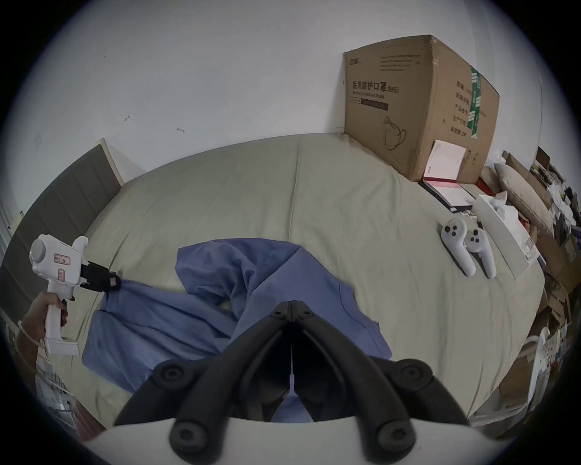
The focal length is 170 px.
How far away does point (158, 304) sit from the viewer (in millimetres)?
222

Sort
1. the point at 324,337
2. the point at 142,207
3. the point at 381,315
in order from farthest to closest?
the point at 142,207
the point at 381,315
the point at 324,337

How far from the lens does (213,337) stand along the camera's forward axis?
19.0 centimetres

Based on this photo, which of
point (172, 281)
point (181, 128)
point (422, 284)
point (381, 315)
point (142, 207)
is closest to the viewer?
point (381, 315)

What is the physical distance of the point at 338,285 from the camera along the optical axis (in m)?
0.231

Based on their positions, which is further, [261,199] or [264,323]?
[261,199]

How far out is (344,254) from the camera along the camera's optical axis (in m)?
0.280

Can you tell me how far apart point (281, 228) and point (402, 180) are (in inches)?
16.27

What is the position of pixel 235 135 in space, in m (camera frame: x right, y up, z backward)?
(-0.299, 0.532, -0.811)

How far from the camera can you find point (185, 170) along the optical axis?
2.109 ft

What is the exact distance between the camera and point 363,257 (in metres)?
0.272

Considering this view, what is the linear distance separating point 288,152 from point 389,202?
0.439 m

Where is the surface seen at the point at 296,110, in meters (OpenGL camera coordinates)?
(0.032, 0.651, -0.769)

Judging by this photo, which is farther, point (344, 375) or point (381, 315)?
point (381, 315)

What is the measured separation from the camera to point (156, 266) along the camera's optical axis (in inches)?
11.21

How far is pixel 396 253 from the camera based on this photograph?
0.886ft

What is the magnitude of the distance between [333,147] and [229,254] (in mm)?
620

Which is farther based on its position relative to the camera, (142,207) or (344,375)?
(142,207)

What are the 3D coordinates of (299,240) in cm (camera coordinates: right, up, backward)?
(1.6, -1.4, -30.9)

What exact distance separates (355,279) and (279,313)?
0.188 m

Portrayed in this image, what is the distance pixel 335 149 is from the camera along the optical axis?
2.086 ft

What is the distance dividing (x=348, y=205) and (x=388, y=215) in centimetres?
9.6

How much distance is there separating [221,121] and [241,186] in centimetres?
57.6
